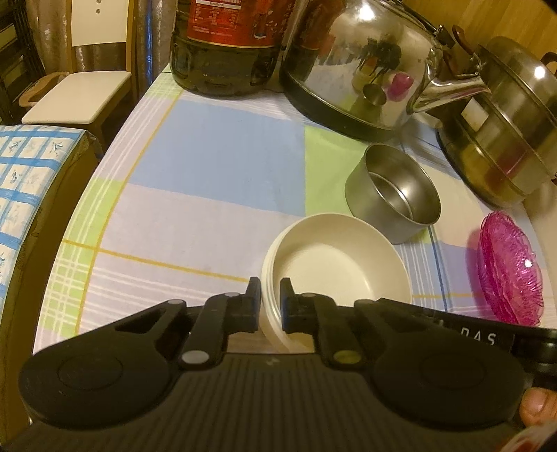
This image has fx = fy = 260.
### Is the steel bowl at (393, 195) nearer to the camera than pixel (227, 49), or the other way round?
Pixel (227, 49).

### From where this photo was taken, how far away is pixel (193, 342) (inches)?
3 inches.

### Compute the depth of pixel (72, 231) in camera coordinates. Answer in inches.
7 inches.

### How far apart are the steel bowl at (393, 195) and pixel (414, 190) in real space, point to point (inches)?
1 inch.

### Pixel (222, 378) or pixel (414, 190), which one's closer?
Pixel (222, 378).

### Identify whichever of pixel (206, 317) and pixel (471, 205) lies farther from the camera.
Pixel (471, 205).

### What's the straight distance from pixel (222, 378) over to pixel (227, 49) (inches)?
13 inches.

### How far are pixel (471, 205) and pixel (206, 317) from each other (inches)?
18 inches.

